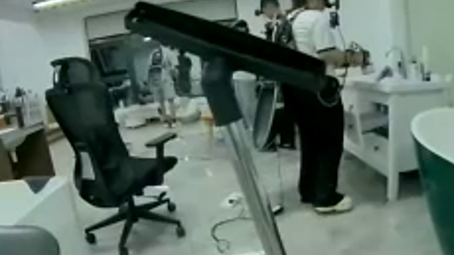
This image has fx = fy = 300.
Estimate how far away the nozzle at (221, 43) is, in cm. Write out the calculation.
Physical span ≈ 26.7 cm
Edge pixels: (129, 11), (322, 79)
Apparent span = √((322 - 129)² + (79 - 11)²) = 205 px
Distance = focal length · physical span / apparent span = 300 · 26.7 / 205 = 39.1 cm
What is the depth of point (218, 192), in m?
2.351
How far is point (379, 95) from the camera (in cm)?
187.3
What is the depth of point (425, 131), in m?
1.206
